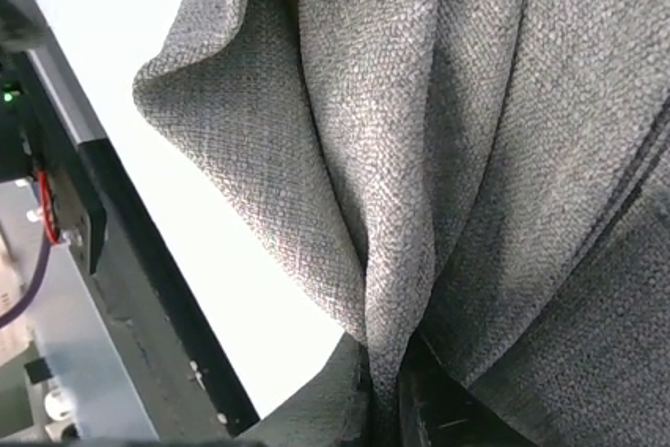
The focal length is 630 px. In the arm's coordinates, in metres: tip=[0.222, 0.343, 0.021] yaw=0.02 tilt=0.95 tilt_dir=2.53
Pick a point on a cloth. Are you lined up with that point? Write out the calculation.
Cloth: pixel (554, 128)
Going straight down, the gripper lands at: (403, 311)
Gap right in the picture ≈ 0.042 m
Gap up in the picture ≈ 0.052 m
Picture right, in the arm's axes = (cos(yaw), sin(yaw)) = (cos(0.02), sin(0.02)) = (1.000, 0.020)
Picture up, in the arm's axes = (-sin(yaw), cos(yaw)) = (-0.020, 1.000)
Move = gap right * picture right + gap up * picture up = 0.042 * (1.000, 0.020) + 0.052 * (-0.020, 1.000) = (0.041, 0.053) m
Target = tip + move = (0.222, 0.343) + (0.041, 0.053) = (0.263, 0.396) m
Distance to move = sqrt(0.041^2 + 0.053^2) = 0.067 m
Lined up (within 0.02 m)? 0.067 >= 0.02, so no
